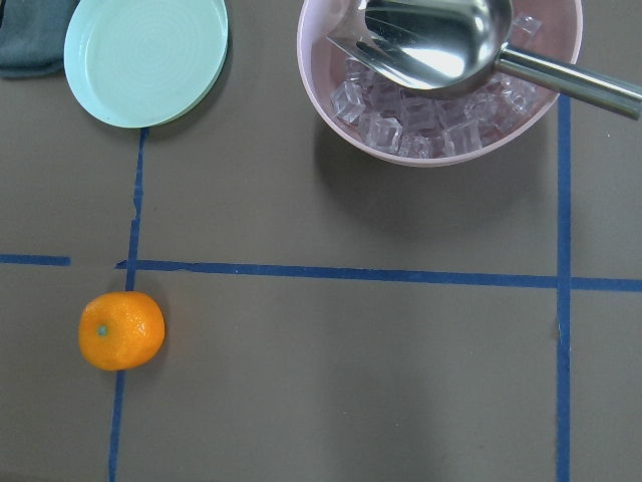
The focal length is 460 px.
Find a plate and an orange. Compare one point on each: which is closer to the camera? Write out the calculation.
Plate: pixel (143, 59), depth ≈ 48.9 cm
Orange: pixel (121, 330), depth ≈ 40.7 cm
Comparison: 40.7 < 48.9
Answer: orange
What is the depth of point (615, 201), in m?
0.385
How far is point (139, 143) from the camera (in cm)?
48.3
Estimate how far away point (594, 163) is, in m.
0.392
